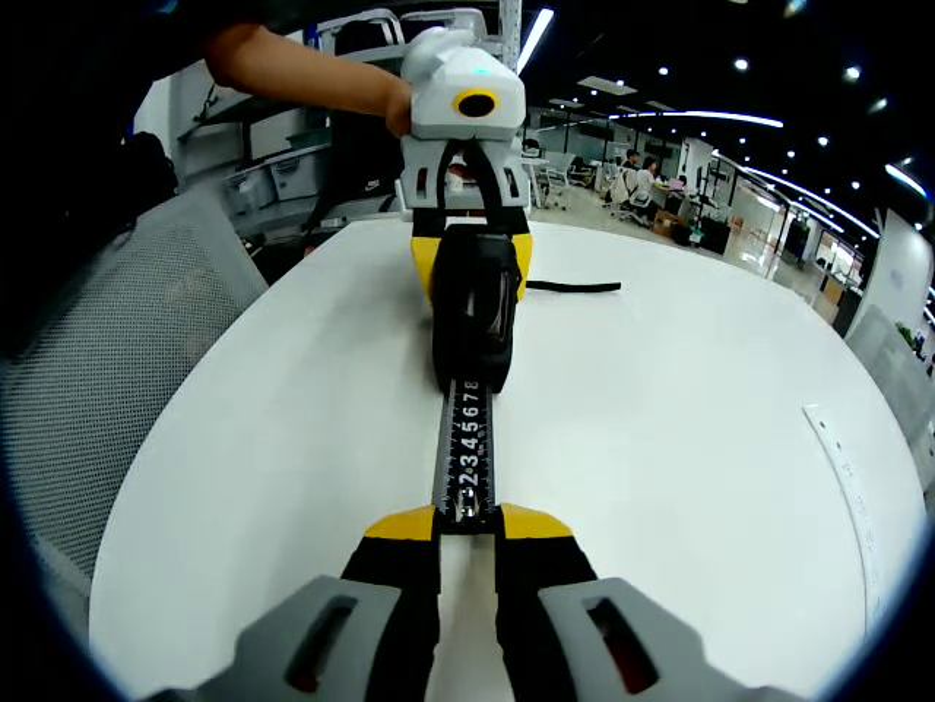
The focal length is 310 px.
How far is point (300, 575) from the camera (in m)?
0.093
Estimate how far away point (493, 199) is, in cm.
19.7
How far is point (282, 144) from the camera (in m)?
1.437
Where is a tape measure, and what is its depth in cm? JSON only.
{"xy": [465, 500], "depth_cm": 12.0}
